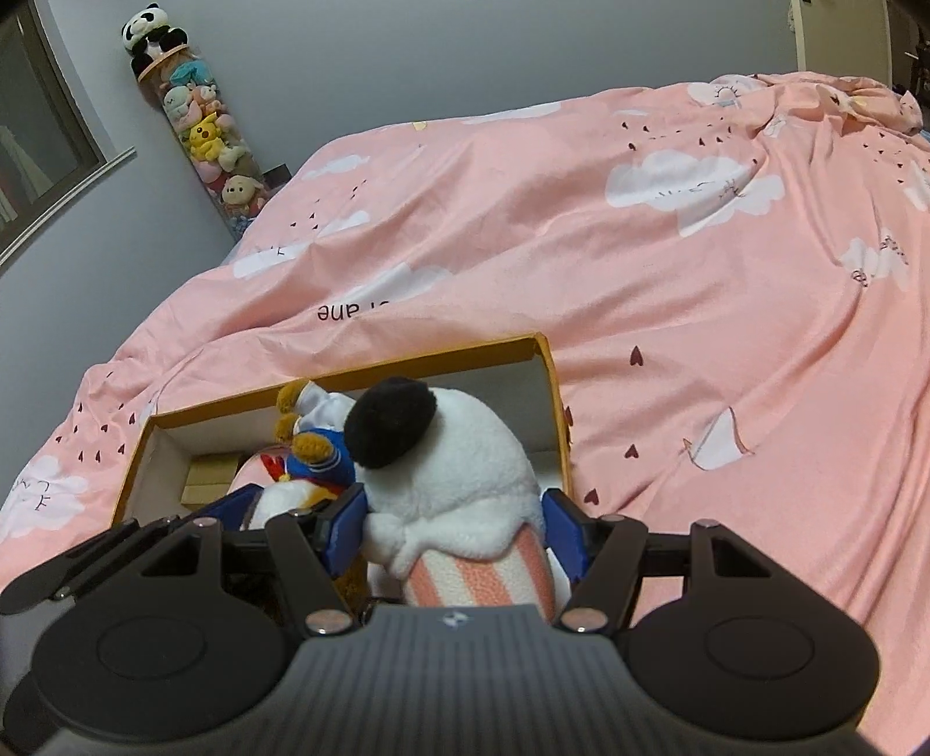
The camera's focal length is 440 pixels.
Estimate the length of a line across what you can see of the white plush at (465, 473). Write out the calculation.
True span ~ 5.0 cm
Opposite edges: (367, 496), (527, 459)
Apparent span = sqrt((527 - 367)**2 + (496 - 459)**2) = 164 px
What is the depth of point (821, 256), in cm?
31.1
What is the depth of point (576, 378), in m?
0.31
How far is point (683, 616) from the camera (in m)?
0.05
